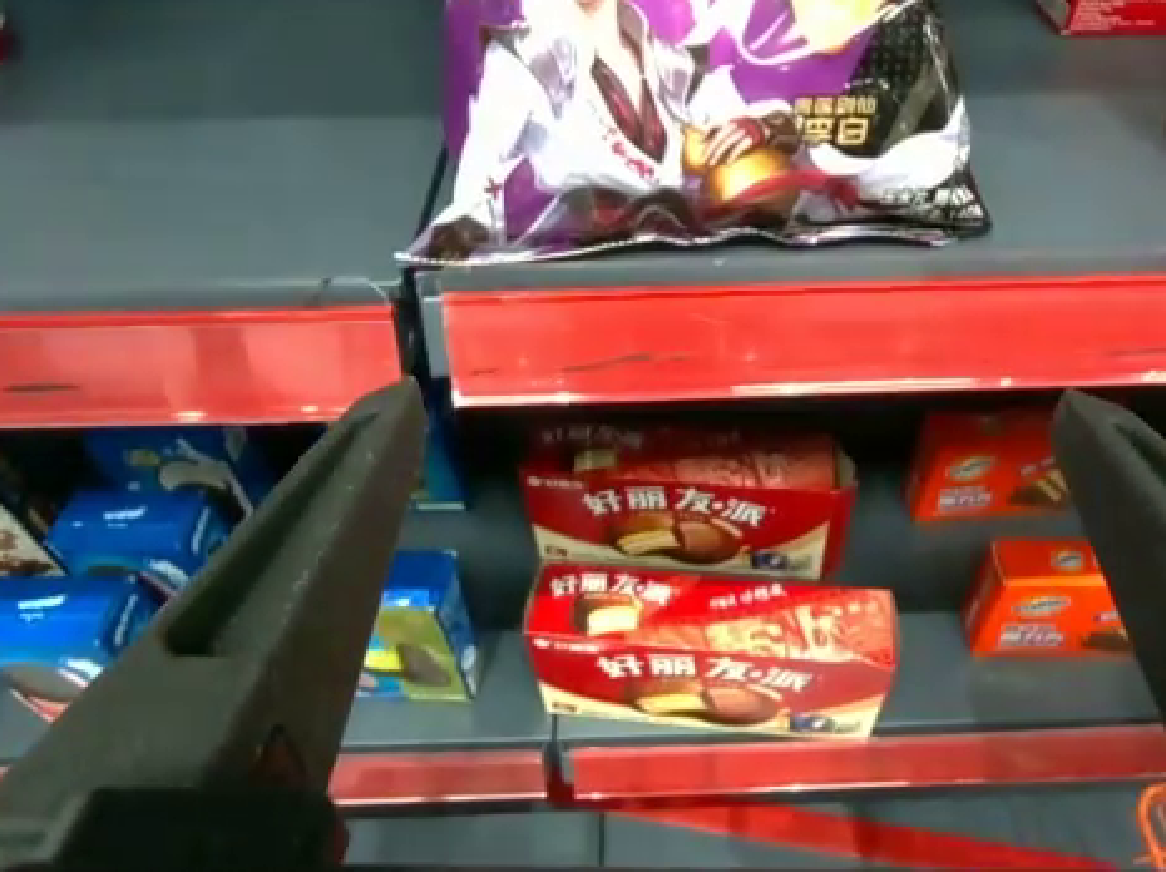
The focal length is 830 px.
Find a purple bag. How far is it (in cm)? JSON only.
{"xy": [703, 111], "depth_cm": 25.5}
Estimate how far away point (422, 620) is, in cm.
56.2
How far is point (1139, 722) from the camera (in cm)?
67.6
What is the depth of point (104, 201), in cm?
32.9
